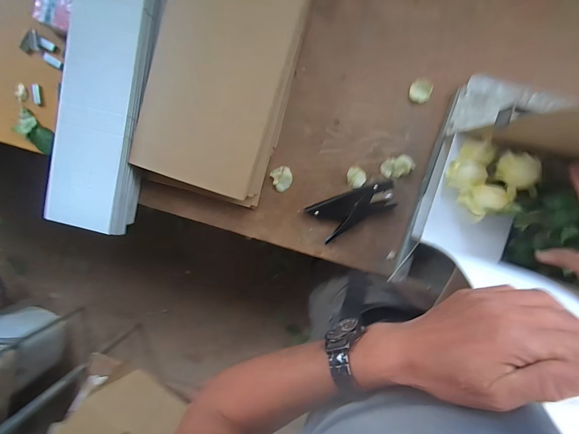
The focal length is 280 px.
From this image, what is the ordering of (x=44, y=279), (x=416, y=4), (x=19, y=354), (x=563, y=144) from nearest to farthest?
(x=563, y=144)
(x=416, y=4)
(x=19, y=354)
(x=44, y=279)

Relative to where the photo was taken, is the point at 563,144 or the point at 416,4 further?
the point at 416,4

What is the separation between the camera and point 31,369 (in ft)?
3.802

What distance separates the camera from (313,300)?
589mm

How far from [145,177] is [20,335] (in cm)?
117.4

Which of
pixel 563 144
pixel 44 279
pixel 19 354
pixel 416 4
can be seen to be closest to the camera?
pixel 563 144

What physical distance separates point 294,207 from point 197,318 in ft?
3.690

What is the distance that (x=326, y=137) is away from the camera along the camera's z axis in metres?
0.504

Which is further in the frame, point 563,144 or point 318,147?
point 318,147

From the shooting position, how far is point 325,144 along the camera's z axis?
0.506 metres

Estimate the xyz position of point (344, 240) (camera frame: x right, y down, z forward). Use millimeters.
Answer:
(101, 43, 517)

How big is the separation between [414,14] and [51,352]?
5.694 ft

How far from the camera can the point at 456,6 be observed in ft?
1.540

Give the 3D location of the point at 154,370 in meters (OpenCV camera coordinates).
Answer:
(-0.624, 0.712, 1.312)

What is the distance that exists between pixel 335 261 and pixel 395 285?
0.108 metres

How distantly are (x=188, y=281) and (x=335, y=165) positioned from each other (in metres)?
1.139

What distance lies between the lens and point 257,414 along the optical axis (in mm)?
288

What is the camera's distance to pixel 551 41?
45.4 cm

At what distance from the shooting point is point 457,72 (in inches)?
18.81

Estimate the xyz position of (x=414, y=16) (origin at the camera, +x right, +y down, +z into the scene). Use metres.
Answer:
(0.208, -0.333, 0.471)

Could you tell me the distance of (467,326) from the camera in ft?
0.708

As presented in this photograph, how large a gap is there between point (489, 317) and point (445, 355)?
44mm

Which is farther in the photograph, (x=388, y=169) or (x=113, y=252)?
(x=113, y=252)
